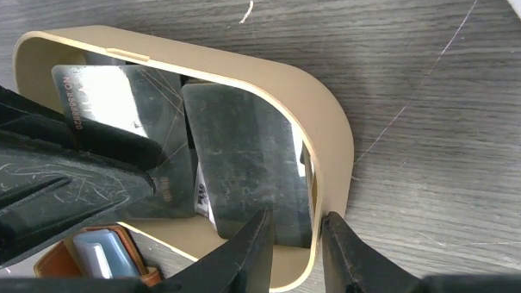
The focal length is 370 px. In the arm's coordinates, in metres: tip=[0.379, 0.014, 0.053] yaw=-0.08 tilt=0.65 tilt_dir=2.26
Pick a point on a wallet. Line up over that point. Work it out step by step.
Wallet: at (57, 265)
Where the gripper would land: (315, 199)
Offset right in the picture: about -0.221 m
Offset up in the picture: about -0.109 m
Picture right, in the arm's axes = (cos(yaw), sin(yaw)) = (cos(-0.08), sin(-0.08)) = (0.997, -0.080)
Picture up, in the arm's axes = (-sin(yaw), cos(yaw)) = (0.080, 0.997)
Move = offset right * picture right + offset up * picture up = -0.221 * (0.997, -0.080) + (-0.109) * (0.080, 0.997) = (-0.229, -0.091) m
Target = tip + move = (0.379, 0.014) + (-0.229, -0.091) = (0.150, -0.077) m
Distance to move = sqrt((-0.229)^2 + (-0.091)^2) = 0.246 m
Lined up before the move (within 0.02 m)? 0.246 >= 0.02, so no
